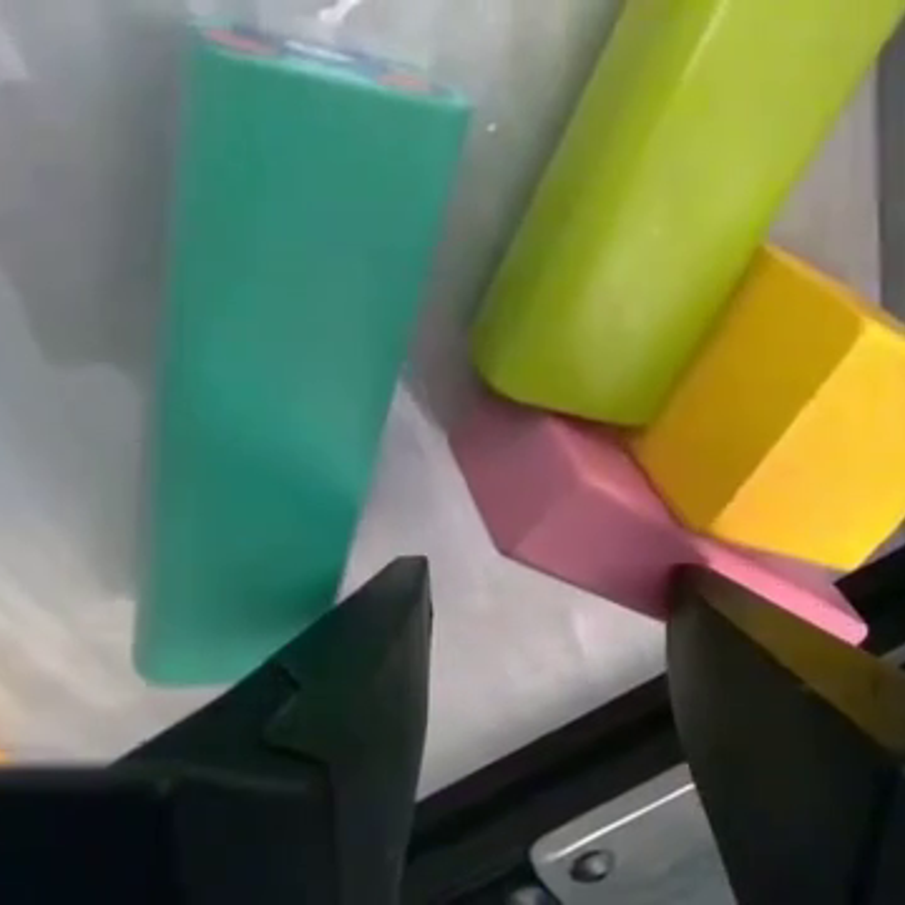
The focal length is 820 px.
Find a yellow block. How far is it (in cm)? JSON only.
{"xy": [808, 413], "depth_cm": 9.2}
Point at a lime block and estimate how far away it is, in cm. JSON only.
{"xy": [672, 204], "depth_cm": 8.5}
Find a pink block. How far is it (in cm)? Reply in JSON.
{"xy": [581, 514], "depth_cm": 9.8}
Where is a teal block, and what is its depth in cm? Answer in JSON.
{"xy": [292, 353], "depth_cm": 8.4}
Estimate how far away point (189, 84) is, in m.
0.068
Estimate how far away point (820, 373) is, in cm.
9.0
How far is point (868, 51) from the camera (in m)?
0.082
